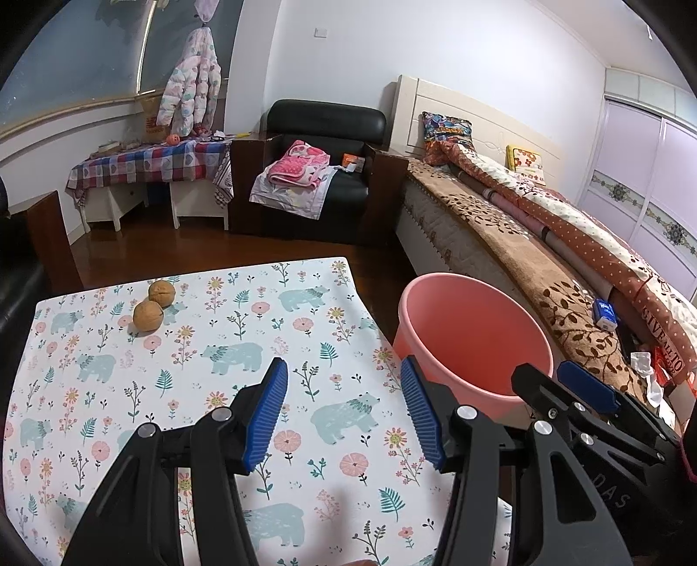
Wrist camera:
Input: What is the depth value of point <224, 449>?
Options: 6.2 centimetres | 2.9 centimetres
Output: 6.2 centimetres
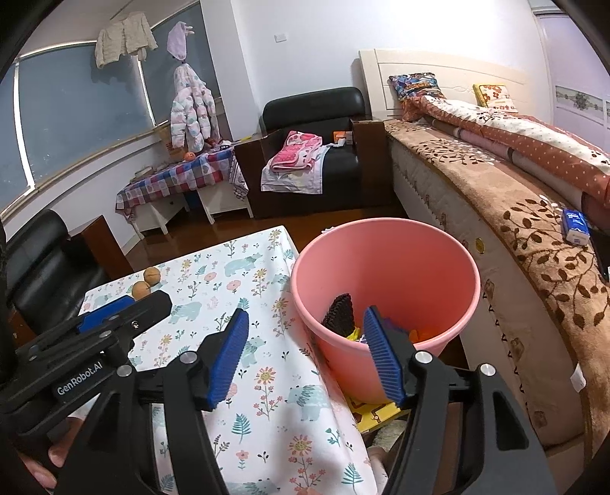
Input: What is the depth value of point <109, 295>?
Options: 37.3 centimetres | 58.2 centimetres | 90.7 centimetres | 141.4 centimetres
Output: 37.3 centimetres
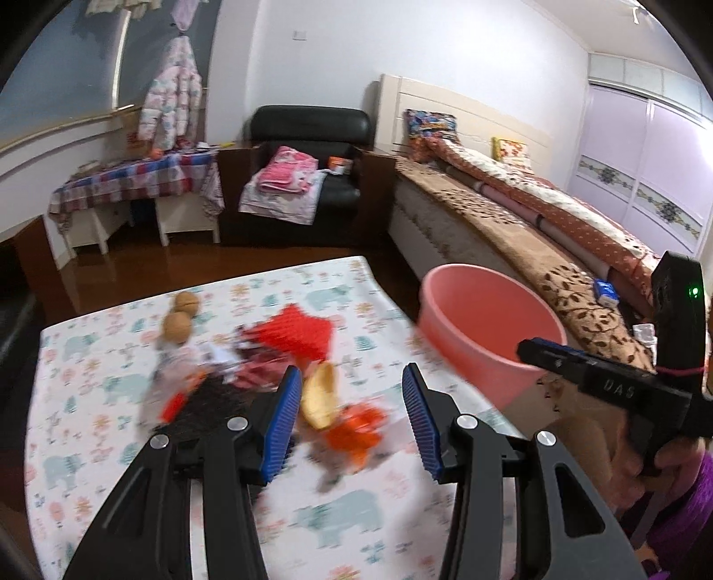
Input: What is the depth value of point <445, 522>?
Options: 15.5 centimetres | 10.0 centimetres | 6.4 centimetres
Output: 15.5 centimetres
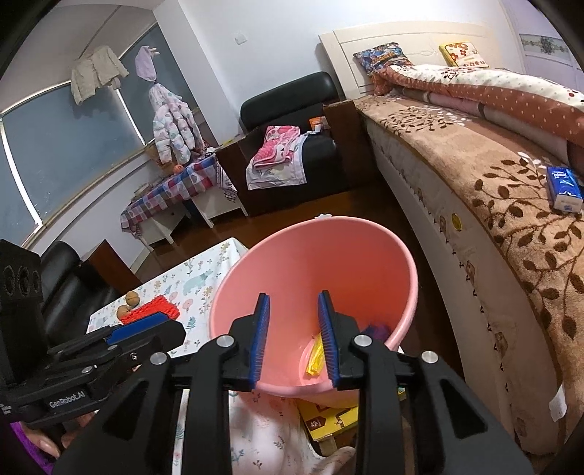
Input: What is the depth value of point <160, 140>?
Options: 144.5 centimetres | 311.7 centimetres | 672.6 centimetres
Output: 144.5 centimetres
